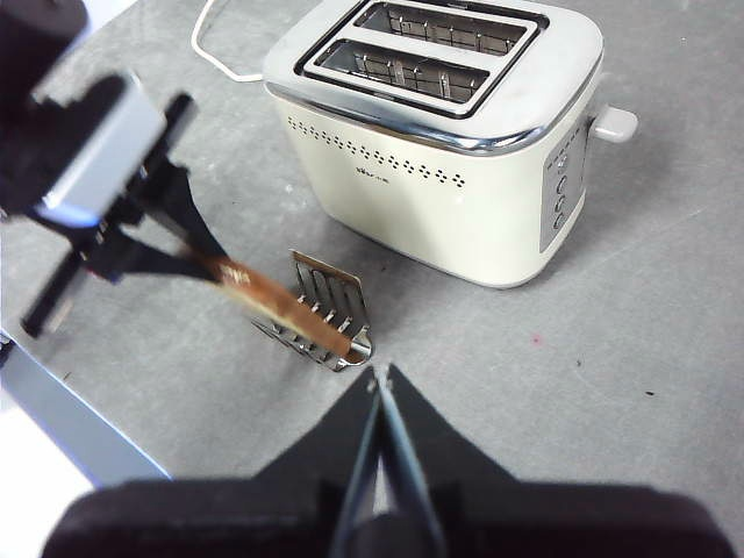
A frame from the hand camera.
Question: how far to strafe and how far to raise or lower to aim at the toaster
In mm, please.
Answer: right 38mm, up 45mm

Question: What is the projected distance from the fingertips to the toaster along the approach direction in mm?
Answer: 251mm

